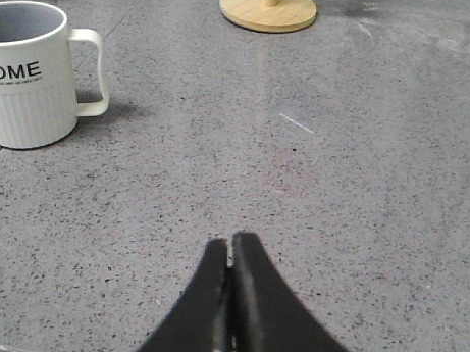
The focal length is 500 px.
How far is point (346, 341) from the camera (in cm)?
28.7
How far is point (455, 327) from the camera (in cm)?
29.7
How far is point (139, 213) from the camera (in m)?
0.36
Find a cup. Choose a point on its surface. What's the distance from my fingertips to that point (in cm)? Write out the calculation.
Where the fingertips would meet: pixel (237, 273), depth ≈ 11.7 cm
Cup: pixel (19, 106), depth ≈ 38.7 cm
Ahead = object depth - fingertip depth = 38.7 - 11.7 = 27.0 cm
Right of the fingertips ≈ -16.0 cm
Down from the fingertips ≈ -5.5 cm
Total distance = sqrt(ahead^2 + right^2 + down^2) = sqrt(27.0^2 + (-16.0)^2 + (-5.5)^2) = 31.9 cm
